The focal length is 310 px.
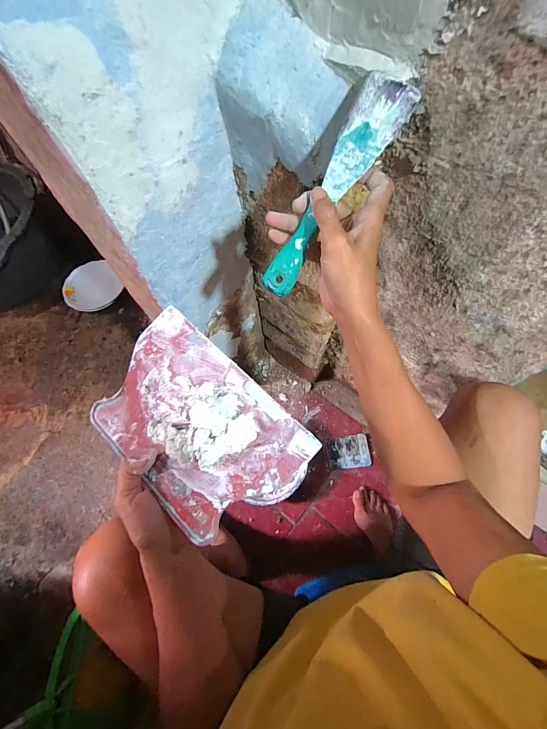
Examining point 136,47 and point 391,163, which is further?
point 391,163

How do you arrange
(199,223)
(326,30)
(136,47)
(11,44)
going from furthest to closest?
(199,223)
(326,30)
(136,47)
(11,44)

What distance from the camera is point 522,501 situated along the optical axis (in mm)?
391

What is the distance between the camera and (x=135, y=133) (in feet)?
0.93

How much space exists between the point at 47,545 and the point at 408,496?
2.665 ft

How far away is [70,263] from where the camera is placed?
113.4cm

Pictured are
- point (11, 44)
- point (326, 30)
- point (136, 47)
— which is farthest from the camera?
point (326, 30)

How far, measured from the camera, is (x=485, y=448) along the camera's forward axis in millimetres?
405

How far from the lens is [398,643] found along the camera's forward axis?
26.1 centimetres

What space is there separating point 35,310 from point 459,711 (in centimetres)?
132.4

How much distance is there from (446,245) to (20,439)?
1069mm

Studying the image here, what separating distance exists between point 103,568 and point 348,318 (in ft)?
1.16

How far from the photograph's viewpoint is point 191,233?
1.327 feet

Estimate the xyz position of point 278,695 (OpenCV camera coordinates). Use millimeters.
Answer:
(4, 291, 273)

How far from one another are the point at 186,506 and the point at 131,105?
35.7 centimetres

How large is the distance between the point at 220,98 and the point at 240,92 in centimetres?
3.4

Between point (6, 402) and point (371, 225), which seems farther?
point (6, 402)

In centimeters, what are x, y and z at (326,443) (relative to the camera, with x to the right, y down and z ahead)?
(13.5, 20.2, 79.4)

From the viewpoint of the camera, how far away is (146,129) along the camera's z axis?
288 millimetres

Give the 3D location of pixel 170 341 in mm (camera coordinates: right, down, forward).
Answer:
(-106, -23, 322)

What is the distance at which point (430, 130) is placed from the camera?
11.02 inches

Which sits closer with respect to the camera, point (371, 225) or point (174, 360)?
point (371, 225)

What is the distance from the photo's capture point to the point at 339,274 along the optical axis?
263 millimetres
